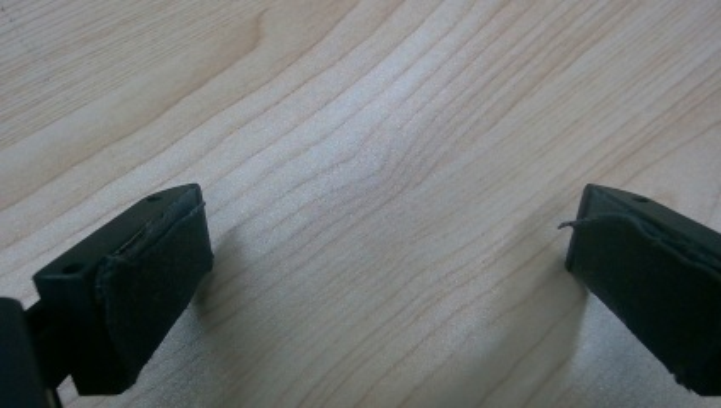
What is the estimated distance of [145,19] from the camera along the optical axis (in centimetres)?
13.3

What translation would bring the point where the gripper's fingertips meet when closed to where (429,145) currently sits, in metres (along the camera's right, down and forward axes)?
(0.011, -0.020, 0.001)

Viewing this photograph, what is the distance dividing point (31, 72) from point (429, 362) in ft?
0.506

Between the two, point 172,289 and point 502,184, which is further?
point 502,184

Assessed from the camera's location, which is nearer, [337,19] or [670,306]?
[670,306]

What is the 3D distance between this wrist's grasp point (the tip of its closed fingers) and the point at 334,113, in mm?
36

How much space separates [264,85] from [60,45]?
0.075 meters

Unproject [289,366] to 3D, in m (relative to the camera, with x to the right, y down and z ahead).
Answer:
(-0.017, 0.039, 0.088)

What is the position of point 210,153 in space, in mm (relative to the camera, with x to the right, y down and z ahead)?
(-45, -15, 111)

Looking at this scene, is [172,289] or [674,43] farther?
[674,43]

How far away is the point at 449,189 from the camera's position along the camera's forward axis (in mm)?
107

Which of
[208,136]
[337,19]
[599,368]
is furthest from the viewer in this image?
[337,19]

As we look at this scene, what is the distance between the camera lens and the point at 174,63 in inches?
4.90

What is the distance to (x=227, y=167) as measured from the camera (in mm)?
109

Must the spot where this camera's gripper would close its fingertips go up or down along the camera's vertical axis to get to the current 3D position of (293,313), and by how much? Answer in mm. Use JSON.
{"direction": "down", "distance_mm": 25}

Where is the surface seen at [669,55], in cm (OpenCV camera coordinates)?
(10.8, -5.2, 12.9)

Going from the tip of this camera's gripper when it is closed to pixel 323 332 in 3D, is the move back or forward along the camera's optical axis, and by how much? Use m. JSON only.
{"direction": "back", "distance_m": 0.021}

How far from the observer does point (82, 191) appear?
10.5cm

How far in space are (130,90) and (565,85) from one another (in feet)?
0.472

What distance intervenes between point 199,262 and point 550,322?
0.086m

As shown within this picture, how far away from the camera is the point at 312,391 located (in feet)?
0.281

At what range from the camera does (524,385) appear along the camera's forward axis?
86 millimetres

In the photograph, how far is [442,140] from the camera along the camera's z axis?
11.4 centimetres

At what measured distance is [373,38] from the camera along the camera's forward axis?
130mm

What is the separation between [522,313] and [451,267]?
0.021 metres

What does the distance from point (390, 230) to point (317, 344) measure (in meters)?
0.035

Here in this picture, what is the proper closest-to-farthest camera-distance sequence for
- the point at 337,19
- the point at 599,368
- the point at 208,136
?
1. the point at 599,368
2. the point at 208,136
3. the point at 337,19
